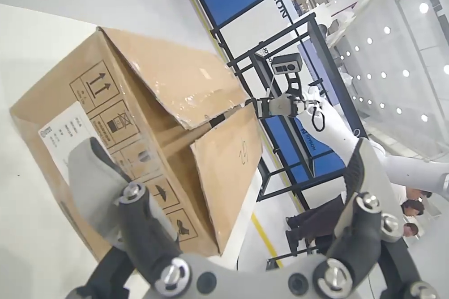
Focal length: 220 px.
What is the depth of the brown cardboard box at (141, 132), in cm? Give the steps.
Actual size ≈ 22.9 cm
Edges: (86, 39), (215, 254)
Size in pixels = √((215 - 86)² + (254 - 39)²) = 251 px
Depth = focal length · actual size / size in pixels = 220 · 22.9 / 251 = 20.1 cm
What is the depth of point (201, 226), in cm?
20.1
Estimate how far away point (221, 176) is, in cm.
23.5
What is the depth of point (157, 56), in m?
0.221
